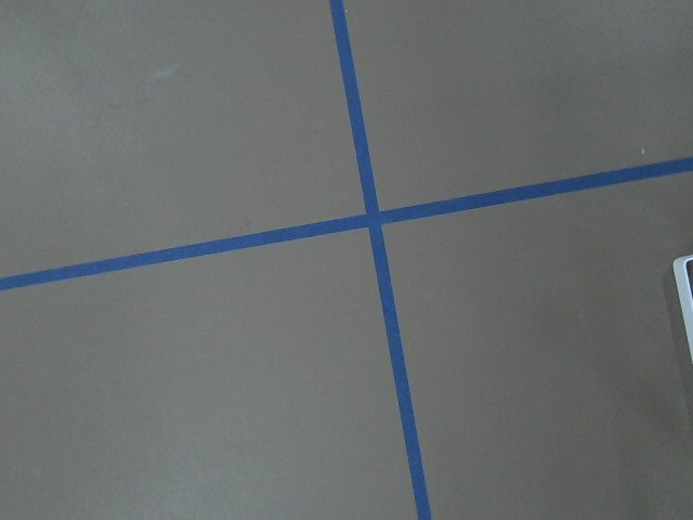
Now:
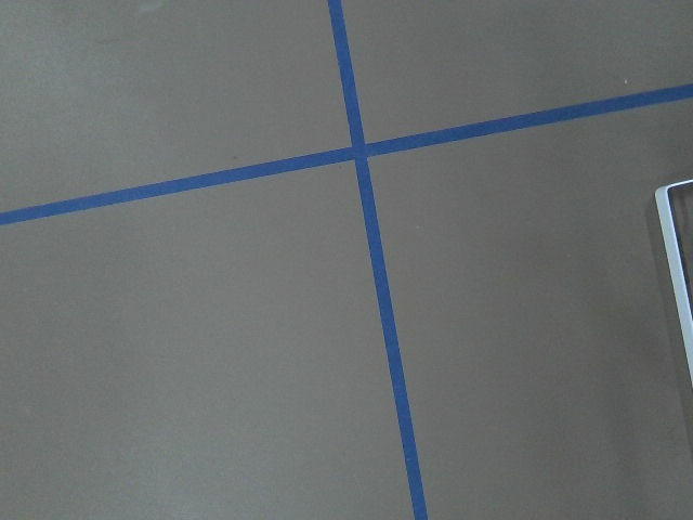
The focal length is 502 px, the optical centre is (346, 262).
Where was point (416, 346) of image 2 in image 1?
[431, 415]
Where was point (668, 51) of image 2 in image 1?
[685, 121]
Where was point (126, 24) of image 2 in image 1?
[138, 89]
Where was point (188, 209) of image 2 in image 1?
[201, 275]
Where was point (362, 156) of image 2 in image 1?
[376, 224]
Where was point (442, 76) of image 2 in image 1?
[457, 144]
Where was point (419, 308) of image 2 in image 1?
[434, 377]
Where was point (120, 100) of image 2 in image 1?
[133, 165]
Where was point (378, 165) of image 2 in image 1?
[392, 232]
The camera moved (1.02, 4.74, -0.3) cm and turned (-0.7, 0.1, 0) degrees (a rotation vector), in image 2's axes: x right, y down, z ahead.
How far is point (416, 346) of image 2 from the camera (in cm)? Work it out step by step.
Same point in image 1: (431, 415)
Lens distortion: small
Corrected for the turn = (431, 415) rotated by (0.7, -0.1, 0) degrees = (430, 408)
Disparity in y = 408 − 346 = 62 px
Pixels from centre = 408 − 262 = 146 px
Depth = (focal length × move down − pixels from centre × move ahead) / disparity = (502 × 4.74 − 146 × (-0.3)) / 62 = (2379.48 − (-43.8)) / 62 = 2423.28 / 62 = 39.1 cm
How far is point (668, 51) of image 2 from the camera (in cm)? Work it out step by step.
Same point in image 1: (685, 121)
Lens distortion: small
Corrected for the turn = (685, 121) rotated by (0.7, -0.1, 0) degrees = (685, 115)
Disparity in y = 115 − 51 = 64 px
Pixels from centre = 115 − 262 = -147 px
Depth = (focal length × move down − pixels from centre × move ahead) / disparity = (502 × 4.74 − (-147) × (-0.3)) / 64 = (2379.48 − 44.1) / 64 = 2335.38 / 64 = 36.5 cm
